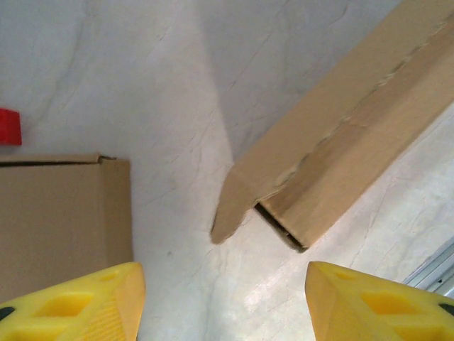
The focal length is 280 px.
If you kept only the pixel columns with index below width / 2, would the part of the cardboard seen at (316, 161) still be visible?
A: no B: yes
A
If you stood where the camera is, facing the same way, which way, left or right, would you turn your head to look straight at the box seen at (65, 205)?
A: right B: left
B
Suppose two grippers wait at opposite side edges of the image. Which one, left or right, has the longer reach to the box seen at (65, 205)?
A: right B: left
A
